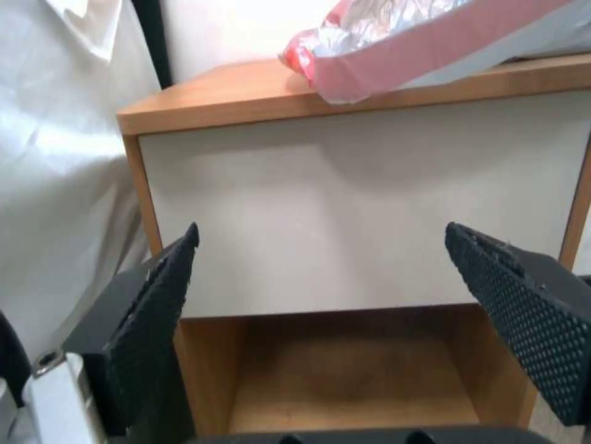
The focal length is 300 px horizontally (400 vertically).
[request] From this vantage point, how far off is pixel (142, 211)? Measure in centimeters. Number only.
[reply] 27.8
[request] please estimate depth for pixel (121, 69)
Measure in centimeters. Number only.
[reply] 34.5
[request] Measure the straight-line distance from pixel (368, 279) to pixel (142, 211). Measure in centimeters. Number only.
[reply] 21.9
